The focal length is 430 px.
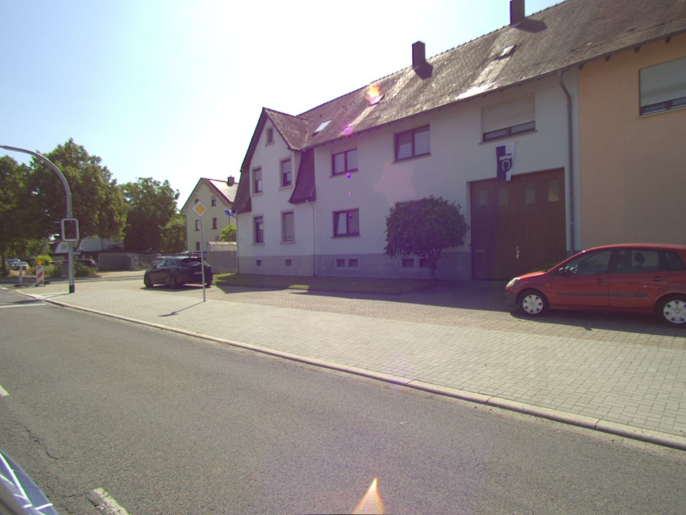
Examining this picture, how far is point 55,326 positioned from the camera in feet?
34.9

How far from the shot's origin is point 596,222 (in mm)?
12788

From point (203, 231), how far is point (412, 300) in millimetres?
46553

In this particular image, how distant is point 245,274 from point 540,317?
22119 millimetres

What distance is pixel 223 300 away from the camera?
1553cm

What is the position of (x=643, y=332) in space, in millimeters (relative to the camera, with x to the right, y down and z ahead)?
(5151, 1255, 7260)

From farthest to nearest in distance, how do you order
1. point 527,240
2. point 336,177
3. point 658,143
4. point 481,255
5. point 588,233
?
point 336,177 > point 481,255 > point 527,240 > point 588,233 > point 658,143

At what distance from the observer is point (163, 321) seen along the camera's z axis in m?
10.9

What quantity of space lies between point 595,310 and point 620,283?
690mm

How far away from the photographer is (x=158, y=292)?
2022 cm

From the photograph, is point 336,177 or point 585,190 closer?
point 585,190

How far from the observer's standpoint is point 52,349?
783cm

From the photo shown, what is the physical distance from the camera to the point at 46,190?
126 ft

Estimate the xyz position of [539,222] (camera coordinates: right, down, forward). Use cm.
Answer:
(662, -116, 1435)

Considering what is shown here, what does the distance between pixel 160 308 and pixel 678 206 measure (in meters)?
15.5

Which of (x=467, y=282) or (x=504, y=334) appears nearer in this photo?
(x=504, y=334)

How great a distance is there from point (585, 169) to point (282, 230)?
54.1 feet

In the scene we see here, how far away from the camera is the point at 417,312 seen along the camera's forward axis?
1077cm

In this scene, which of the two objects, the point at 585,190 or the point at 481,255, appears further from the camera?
the point at 481,255

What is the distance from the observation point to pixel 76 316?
12715 millimetres

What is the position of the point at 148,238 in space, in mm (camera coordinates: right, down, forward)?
(-29137, -2810, 64688)

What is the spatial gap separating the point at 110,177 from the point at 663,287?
154 feet

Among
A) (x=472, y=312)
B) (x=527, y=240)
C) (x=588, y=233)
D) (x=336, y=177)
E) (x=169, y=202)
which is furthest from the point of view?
(x=169, y=202)
